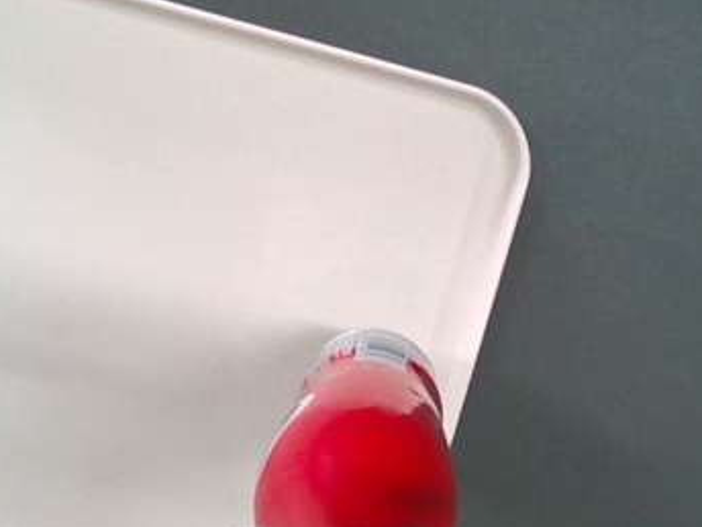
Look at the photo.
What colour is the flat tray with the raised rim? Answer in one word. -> White
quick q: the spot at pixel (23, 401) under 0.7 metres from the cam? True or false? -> true
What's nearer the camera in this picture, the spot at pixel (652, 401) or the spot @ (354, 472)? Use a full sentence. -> Of the spot @ (354, 472) and the spot at pixel (652, 401), the one nearer the lens is the spot @ (354, 472).
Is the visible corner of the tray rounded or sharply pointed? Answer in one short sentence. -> The visible corner of the tray is rounded.
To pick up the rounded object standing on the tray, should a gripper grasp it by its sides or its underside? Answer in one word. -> Sides
